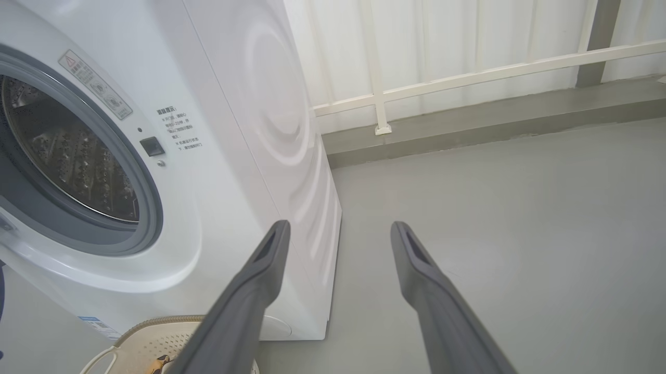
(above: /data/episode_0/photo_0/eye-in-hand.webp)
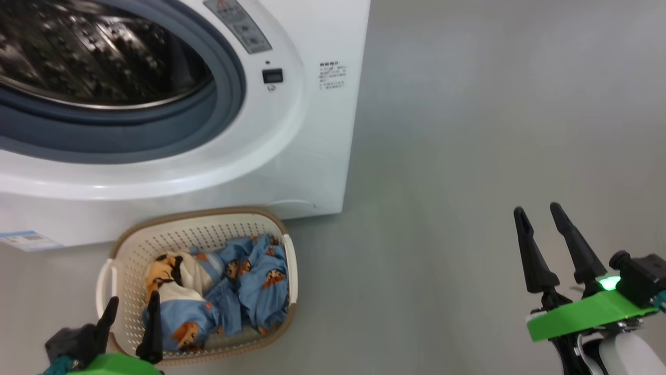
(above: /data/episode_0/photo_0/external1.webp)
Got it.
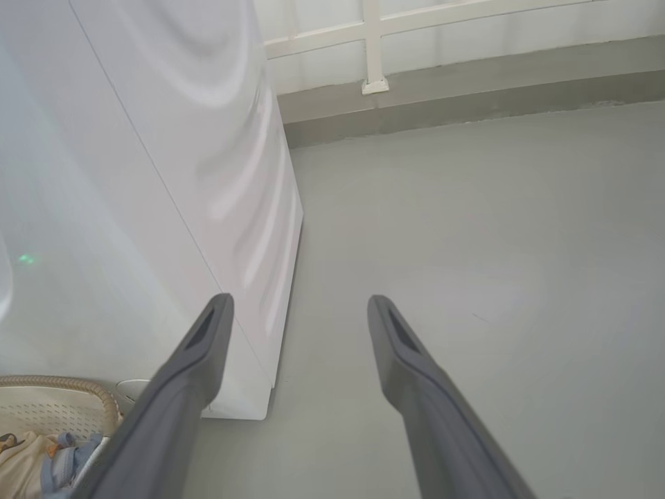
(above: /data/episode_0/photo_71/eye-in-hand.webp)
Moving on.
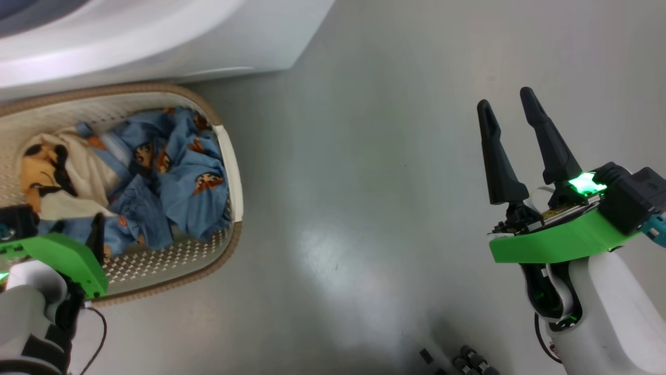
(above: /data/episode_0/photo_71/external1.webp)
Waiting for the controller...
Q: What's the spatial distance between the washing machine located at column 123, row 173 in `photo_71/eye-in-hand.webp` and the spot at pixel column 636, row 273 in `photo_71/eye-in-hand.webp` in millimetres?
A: About 652 mm, straight-line.
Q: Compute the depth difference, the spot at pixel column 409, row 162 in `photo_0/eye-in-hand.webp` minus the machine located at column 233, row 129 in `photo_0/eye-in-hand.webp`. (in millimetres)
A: Looks like 740 mm.
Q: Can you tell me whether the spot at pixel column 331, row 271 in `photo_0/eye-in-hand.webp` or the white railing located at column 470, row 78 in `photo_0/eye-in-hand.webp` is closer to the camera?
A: Pretty sure it's the spot at pixel column 331, row 271 in `photo_0/eye-in-hand.webp`.
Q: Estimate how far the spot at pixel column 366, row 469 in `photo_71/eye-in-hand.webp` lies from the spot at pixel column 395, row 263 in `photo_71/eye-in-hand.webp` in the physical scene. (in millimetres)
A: Somewhere around 330 mm.
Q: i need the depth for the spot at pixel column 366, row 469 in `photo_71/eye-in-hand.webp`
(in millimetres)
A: Estimated at 369 mm.
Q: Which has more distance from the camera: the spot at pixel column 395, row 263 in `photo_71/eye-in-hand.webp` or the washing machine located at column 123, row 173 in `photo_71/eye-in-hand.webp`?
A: The spot at pixel column 395, row 263 in `photo_71/eye-in-hand.webp` is farther.
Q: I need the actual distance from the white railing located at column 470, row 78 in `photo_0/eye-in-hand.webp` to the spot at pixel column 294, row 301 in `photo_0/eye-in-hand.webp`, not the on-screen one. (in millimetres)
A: Somewhere around 1084 mm.
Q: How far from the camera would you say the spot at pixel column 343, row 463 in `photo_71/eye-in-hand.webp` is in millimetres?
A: 375 mm from the camera.
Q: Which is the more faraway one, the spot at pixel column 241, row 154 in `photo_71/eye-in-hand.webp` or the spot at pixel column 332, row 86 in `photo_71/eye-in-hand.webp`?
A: I think the spot at pixel column 332, row 86 in `photo_71/eye-in-hand.webp`.
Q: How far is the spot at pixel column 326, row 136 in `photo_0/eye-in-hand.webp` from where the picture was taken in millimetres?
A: 1281 mm from the camera.
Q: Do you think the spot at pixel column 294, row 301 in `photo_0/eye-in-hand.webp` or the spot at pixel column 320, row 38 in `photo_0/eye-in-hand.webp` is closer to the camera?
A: Should be the spot at pixel column 294, row 301 in `photo_0/eye-in-hand.webp`.
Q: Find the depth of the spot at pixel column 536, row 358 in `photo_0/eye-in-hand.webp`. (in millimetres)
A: Maybe 419 mm.
